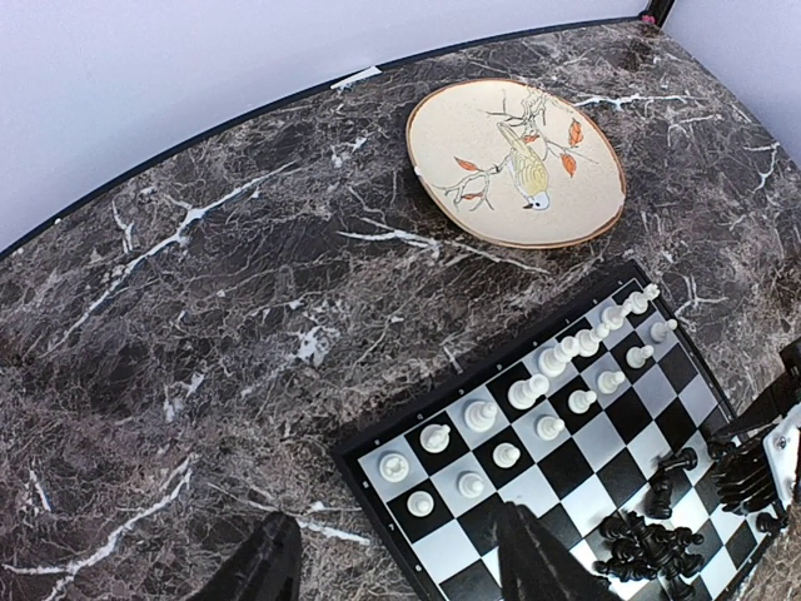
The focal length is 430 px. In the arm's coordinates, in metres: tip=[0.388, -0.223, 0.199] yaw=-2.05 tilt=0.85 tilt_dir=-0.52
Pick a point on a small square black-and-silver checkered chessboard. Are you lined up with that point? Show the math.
Small square black-and-silver checkered chessboard: at (573, 478)
Where the gripper would land, going straight down: (388, 504)
Offset right in the image ≈ 0.123 m
Offset up in the image ≈ 0.008 m
Image right, in the arm's axes = (cos(yaw), sin(yaw)) = (cos(-2.05), sin(-2.05)) = (-0.461, -0.887)
Image up, in the arm's axes = (-sin(yaw), cos(yaw)) = (0.887, -0.461)
Move = offset right × image right + offset up × image up = 0.123 × (-0.461, -0.887) + 0.008 × (0.887, -0.461) = (-0.050, -0.113) m
Target = tip + move = (0.388, -0.223) + (-0.050, -0.113) = (0.338, -0.336) m
Length of the move = √((-0.050)² + (-0.113)²) = 0.124 m
Lined up (within 0.02 m)? 0.124 ≥ 0.02, so no
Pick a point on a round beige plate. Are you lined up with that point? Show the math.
Round beige plate: at (510, 159)
Where the gripper would land, going straight down: (388, 504)
Offset right in the image ≈ 0.112 m
Offset up in the image ≈ 0.275 m
Image right, in the arm's axes = (cos(yaw), sin(yaw)) = (cos(-2.05), sin(-2.05)) = (-0.461, -0.887)
Image up, in the arm's axes = (-sin(yaw), cos(yaw)) = (0.887, -0.461)
Move = offset right × image right + offset up × image up = 0.112 × (-0.461, -0.887) + 0.275 × (0.887, -0.461) = (0.192, -0.226) m
Target = tip + move = (0.388, -0.223) + (0.192, -0.226) = (0.580, -0.449) m
Length of the move = √(0.192² + (-0.226)²) = 0.297 m
Lined up (within 0.02 m)? 0.297 ≥ 0.02, so no
